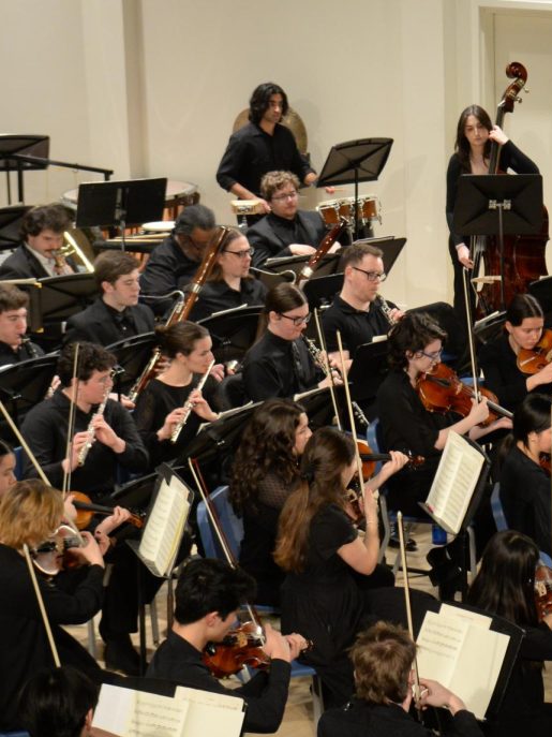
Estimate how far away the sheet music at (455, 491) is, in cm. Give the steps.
Endpoints: (472, 442), (442, 530)
True span: about 29.8 cm
Apparent span = sqrt((472 - 442)^2 + (530 - 442)^2) = 93 px
Focal length: about 2910 px
Depth = focal length * true span / apparent span = 2910 * 29.8 / 93 = 932.5 cm
